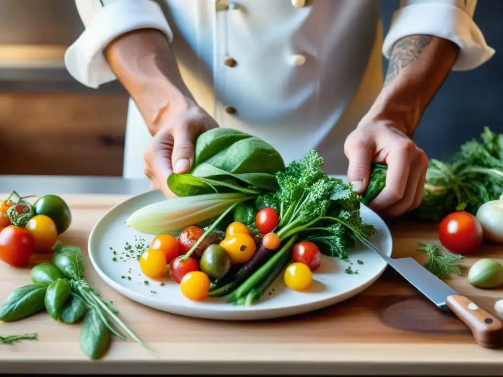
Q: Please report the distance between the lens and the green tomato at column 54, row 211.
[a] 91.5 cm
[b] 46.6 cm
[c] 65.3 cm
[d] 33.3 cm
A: a
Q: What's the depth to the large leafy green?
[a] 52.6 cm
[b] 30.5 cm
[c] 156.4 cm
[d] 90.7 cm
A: d
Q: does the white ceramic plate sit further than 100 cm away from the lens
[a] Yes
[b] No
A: b
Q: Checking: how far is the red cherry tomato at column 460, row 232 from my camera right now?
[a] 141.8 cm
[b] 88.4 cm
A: b
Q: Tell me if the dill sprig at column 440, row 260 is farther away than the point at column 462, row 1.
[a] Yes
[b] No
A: b
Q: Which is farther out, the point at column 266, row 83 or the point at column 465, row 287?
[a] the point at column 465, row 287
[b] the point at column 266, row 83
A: b
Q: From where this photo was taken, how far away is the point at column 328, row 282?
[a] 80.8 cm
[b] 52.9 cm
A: a
